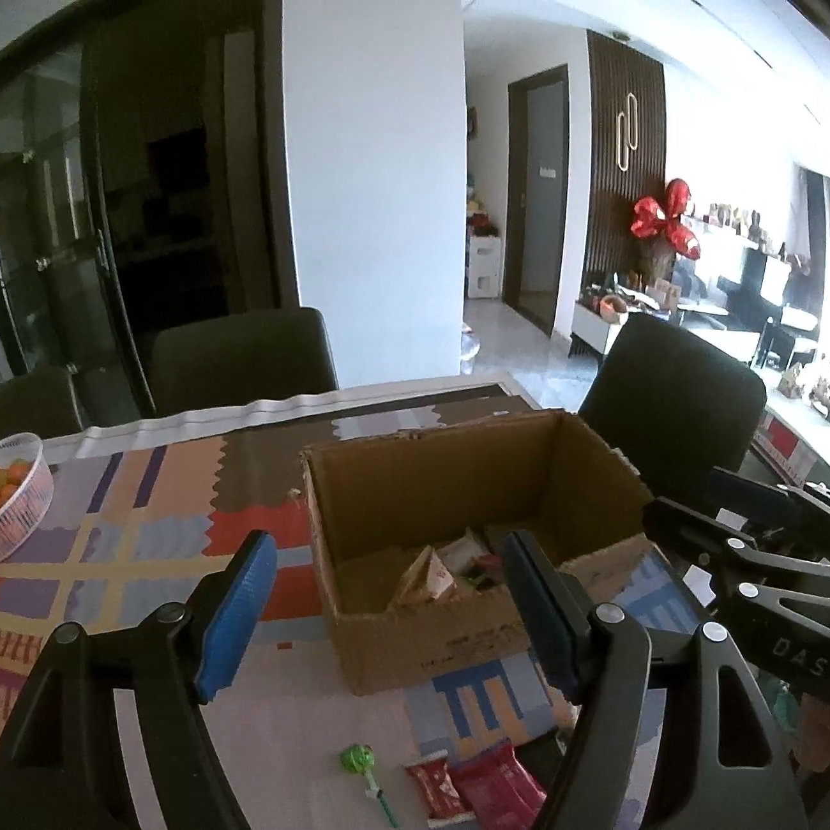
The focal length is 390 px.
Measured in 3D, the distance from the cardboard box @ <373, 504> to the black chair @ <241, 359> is 0.512 m.
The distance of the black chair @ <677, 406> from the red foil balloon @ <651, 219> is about 2.063 m.
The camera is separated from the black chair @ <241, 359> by 0.717 m.
